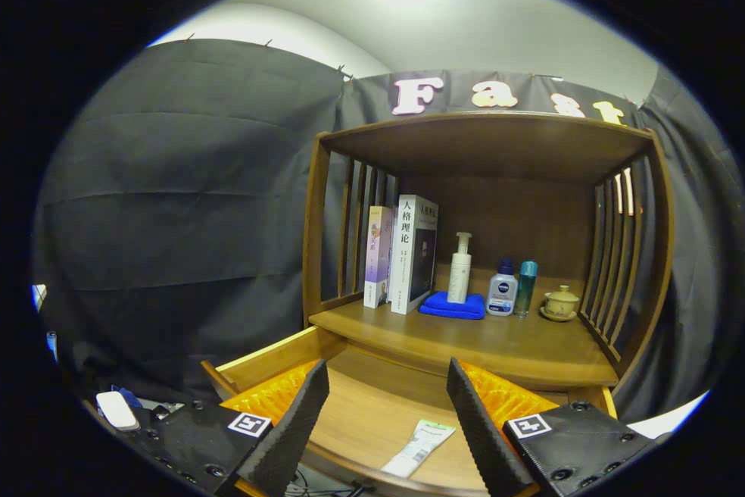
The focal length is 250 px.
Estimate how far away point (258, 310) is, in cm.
88.5
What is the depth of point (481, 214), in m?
0.603
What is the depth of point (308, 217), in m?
0.406
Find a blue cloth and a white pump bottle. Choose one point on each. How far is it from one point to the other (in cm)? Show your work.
Blue cloth: pixel (437, 307), depth ≈ 49.7 cm
White pump bottle: pixel (461, 258), depth ≈ 52.9 cm
Gap across the image ≈ 13.0 cm
Depth gap = 52.9 − 49.7 = 3.2 cm
Distance = √(gap across the image² + depth gap²) = √(13.0² + 3.2²) = 13.4 cm
